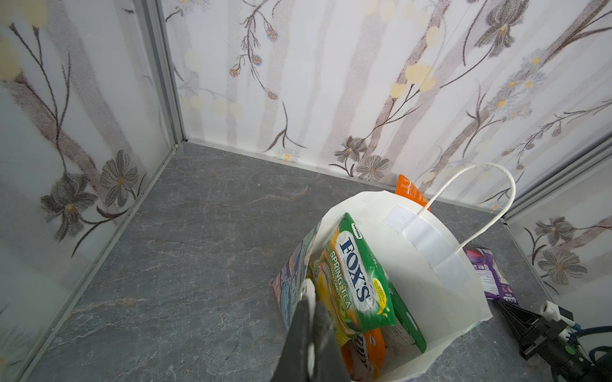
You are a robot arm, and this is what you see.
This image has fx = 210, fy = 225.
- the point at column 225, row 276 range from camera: 40.8 centimetres.
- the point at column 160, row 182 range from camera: 48.7 centimetres.
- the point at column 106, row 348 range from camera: 30.7 centimetres.
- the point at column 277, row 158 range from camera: 69.2 centimetres.
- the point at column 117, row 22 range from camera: 37.6 centimetres.
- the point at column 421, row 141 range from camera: 64.3 centimetres.
